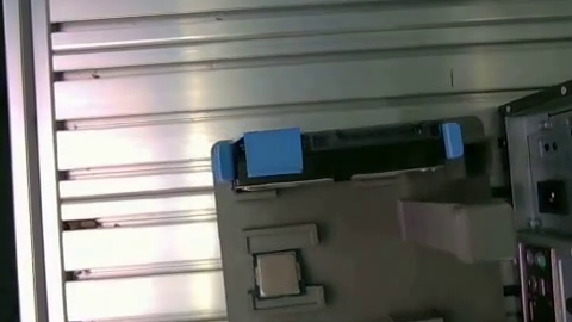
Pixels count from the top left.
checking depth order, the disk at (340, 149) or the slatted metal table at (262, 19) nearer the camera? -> disk
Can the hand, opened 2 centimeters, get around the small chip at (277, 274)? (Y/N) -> N.
